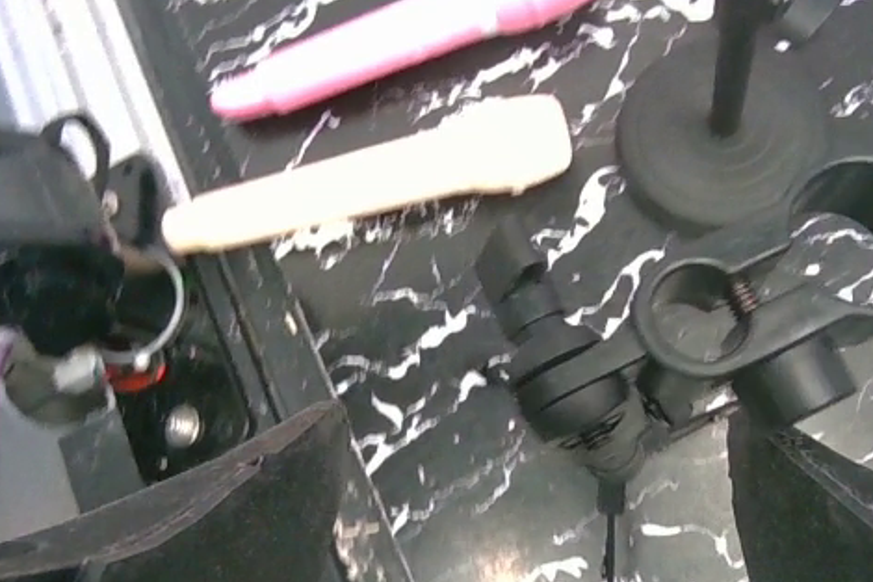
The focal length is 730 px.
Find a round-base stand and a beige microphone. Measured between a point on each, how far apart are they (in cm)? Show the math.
Round-base stand: pixel (695, 179), depth ≈ 38.1 cm
Beige microphone: pixel (506, 145), depth ≈ 37.6 cm
Offset in the image plane ≈ 10.0 cm
Depth offset = 38.1 - 37.6 = 0.5 cm
Total distance = √(offset in the image plane² + depth offset²) = √(10.0² + 0.5²) = 10.0 cm
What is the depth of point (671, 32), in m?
0.419
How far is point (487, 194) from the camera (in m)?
0.413
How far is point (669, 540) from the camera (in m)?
0.359
